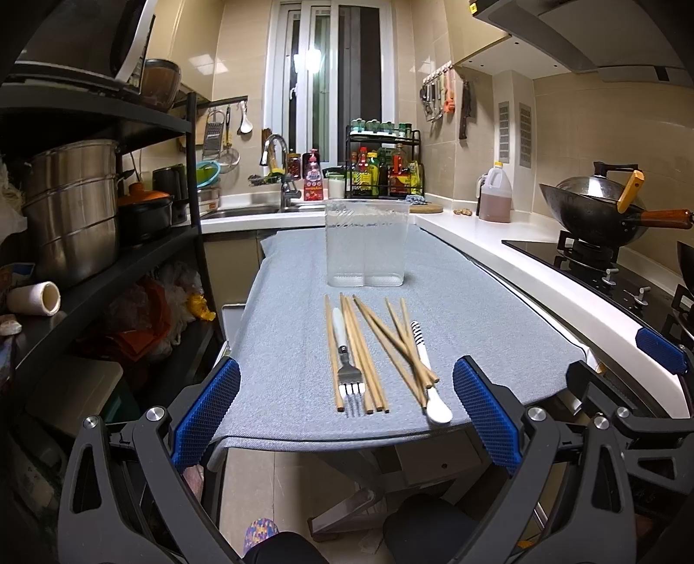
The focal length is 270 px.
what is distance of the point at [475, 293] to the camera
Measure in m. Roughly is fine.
0.46
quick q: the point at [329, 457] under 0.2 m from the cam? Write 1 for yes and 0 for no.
0
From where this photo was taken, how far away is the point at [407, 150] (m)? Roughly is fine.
1.35
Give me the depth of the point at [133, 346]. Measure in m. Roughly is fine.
0.50
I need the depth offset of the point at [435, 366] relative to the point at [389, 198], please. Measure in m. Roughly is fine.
-0.99
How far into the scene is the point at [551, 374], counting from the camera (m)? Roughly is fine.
0.25
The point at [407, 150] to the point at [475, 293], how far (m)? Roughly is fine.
1.18
